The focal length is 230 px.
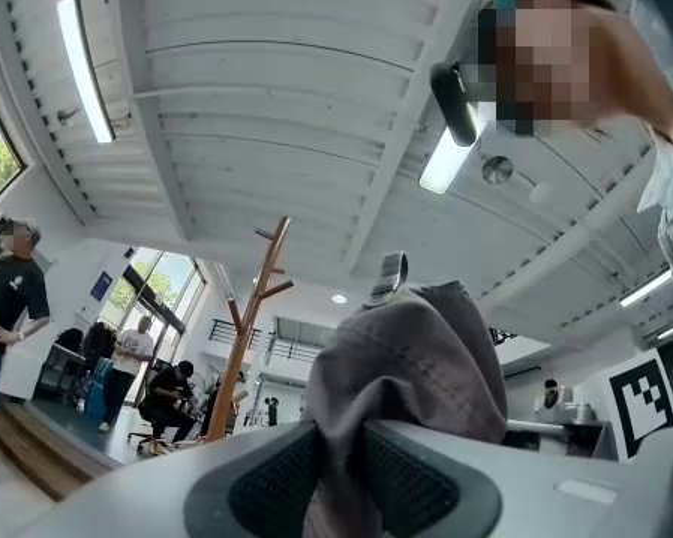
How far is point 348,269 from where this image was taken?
252.9 centimetres

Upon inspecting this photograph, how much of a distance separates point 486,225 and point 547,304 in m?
1.96

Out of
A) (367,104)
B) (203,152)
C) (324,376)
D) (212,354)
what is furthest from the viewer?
(212,354)

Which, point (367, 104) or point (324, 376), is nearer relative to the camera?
point (324, 376)

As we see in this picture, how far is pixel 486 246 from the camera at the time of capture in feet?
7.01

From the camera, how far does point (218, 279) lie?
21.646 ft

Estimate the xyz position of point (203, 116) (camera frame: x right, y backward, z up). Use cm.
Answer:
(-102.3, -151.3, 123.7)

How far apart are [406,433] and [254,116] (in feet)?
6.54

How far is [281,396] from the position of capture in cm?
364.3

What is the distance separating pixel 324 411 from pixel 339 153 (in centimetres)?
187.7

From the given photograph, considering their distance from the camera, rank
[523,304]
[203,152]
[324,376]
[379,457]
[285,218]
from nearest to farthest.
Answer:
[379,457]
[324,376]
[285,218]
[203,152]
[523,304]

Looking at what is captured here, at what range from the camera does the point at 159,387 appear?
2118mm

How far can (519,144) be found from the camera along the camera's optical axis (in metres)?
1.20

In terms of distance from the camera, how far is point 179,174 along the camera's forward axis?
6.390 ft

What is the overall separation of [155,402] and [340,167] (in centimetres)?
327.8

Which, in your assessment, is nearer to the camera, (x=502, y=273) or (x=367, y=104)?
(x=367, y=104)

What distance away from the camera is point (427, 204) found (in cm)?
192.7

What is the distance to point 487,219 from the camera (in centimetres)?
189.1

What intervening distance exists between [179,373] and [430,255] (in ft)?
11.18

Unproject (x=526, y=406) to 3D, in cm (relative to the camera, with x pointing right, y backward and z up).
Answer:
(438.2, -360.4, -294.1)

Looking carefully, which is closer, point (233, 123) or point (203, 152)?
point (233, 123)

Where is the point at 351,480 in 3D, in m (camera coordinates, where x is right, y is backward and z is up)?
(0.007, -0.076, -0.096)

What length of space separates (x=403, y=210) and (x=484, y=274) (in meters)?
1.37
